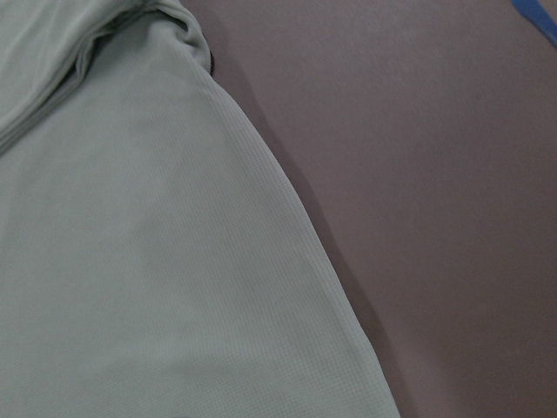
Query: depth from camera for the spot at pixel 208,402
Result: roughly 238mm
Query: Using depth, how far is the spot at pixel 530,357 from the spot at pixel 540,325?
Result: roughly 15mm
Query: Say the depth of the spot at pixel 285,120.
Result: roughly 250mm
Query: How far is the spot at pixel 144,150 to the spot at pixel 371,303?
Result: roughly 187mm
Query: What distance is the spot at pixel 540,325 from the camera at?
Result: roughly 184mm
